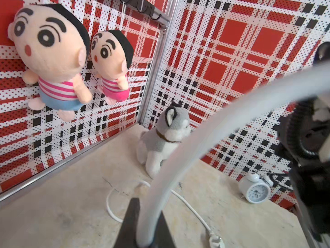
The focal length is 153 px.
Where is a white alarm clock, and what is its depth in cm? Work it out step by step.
Pixel: (254, 189)
Edges: (246, 173), (265, 199)
Apparent size = sqrt((265 - 246)**2 + (199 - 173)**2) = 32 px
Real size ~ 10.7 cm
Distance from the camera = focal length * real size / apparent size = 153 * 10.7 / 32 = 51.2 cm
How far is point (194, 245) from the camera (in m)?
0.373
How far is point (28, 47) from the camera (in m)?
0.221
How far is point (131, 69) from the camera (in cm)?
61.3
